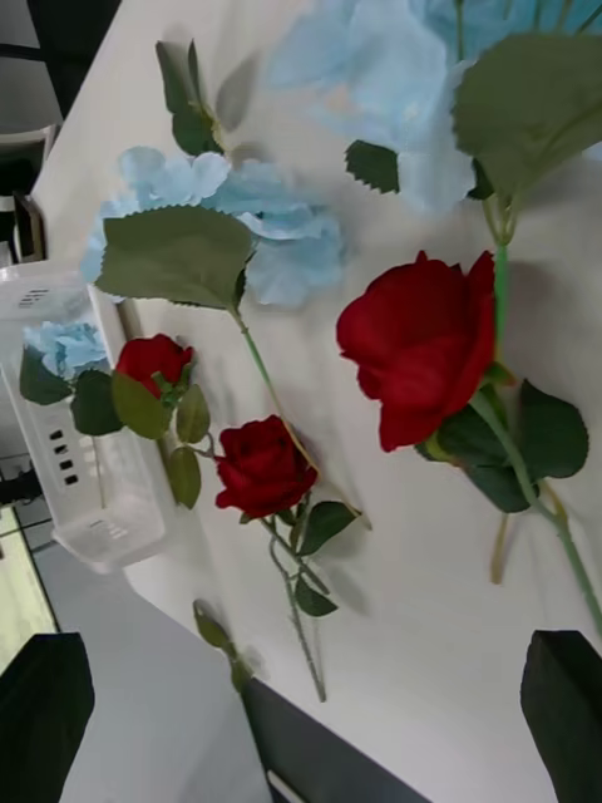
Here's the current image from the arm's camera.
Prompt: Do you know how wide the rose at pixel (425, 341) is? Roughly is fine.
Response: 6 centimetres

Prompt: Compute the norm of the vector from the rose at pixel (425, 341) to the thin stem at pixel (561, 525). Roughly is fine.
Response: 12 centimetres

